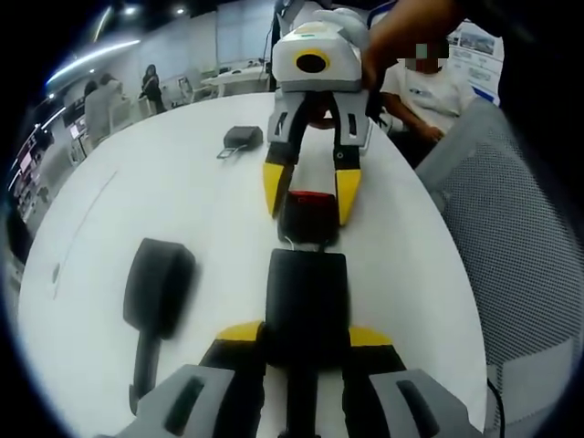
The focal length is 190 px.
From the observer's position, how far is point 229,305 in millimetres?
128

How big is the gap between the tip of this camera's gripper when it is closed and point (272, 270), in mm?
42

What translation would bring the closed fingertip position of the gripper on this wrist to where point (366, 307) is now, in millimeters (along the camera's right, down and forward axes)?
(45, -3, 15)

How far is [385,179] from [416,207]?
0.186 ft

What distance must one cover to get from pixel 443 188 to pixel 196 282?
12.49 inches

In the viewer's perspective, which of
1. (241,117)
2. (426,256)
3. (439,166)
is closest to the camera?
(426,256)

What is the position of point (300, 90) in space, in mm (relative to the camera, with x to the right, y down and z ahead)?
(0, -141, 151)

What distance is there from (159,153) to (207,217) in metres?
0.243

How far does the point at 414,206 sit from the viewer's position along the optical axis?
201 mm

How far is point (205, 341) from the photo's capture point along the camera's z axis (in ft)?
0.357

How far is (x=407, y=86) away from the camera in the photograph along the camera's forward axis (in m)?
0.558

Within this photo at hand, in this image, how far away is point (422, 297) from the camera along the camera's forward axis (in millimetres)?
134

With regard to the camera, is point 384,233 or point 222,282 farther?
point 384,233

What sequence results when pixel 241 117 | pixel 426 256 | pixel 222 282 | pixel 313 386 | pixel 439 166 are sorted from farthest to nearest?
pixel 241 117 → pixel 439 166 → pixel 426 256 → pixel 222 282 → pixel 313 386

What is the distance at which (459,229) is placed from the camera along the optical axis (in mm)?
186

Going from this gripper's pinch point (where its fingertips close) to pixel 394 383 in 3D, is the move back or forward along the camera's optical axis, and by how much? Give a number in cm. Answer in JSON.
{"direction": "back", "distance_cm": 6.7}

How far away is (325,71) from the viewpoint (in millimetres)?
121

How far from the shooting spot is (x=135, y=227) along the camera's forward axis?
16.5cm

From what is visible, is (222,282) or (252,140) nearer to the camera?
(222,282)

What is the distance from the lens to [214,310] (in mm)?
124

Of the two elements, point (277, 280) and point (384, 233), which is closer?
point (277, 280)

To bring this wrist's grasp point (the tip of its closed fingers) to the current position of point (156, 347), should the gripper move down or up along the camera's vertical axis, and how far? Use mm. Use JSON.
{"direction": "down", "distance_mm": 27}

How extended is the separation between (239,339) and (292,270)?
51mm

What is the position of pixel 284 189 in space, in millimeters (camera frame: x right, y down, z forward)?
(-16, -43, 181)

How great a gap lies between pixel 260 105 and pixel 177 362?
54.6 cm

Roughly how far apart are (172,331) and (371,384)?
13.8 cm

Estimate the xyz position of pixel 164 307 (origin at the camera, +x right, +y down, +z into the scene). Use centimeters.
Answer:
(-9.7, 5.3, 10.5)
